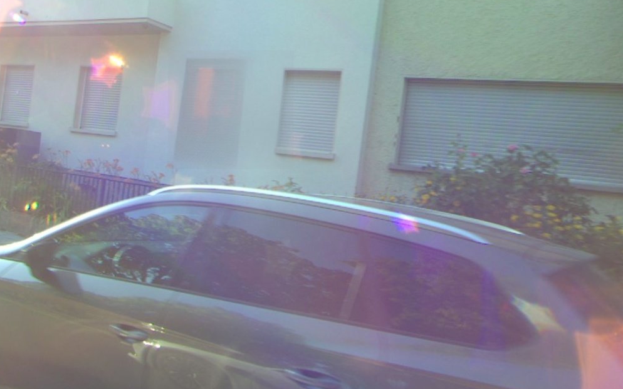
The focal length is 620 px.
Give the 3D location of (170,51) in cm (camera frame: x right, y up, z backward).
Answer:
(-276, 269, -1186)

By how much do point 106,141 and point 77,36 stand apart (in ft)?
7.94

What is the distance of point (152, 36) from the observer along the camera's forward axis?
483 inches

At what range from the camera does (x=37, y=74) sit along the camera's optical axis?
14.0 m

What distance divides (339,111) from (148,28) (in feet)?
14.3

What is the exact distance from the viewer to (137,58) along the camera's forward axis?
12474 mm

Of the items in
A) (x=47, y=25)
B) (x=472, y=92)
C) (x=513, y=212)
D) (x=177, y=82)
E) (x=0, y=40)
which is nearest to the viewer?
(x=513, y=212)

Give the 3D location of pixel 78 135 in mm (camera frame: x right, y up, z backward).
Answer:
(-5116, 1237, -13270)

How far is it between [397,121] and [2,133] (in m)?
8.72

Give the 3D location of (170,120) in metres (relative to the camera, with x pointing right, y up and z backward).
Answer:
(-2.74, 1.38, -11.78)

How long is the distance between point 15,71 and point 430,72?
34.2 ft

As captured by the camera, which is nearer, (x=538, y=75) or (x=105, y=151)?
(x=538, y=75)

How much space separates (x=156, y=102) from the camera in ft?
39.3

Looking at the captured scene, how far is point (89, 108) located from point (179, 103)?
2.87 meters

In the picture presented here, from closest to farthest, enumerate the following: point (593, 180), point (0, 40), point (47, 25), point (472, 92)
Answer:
1. point (593, 180)
2. point (472, 92)
3. point (47, 25)
4. point (0, 40)

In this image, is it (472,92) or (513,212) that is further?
(472,92)

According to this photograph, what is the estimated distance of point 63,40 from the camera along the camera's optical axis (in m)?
13.6

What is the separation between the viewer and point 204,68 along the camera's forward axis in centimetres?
1143

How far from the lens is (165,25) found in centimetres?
1168

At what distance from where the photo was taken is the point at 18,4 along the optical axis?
43.0 ft

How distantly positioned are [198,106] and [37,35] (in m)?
4.95

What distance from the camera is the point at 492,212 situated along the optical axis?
684cm

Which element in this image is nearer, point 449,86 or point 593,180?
point 593,180
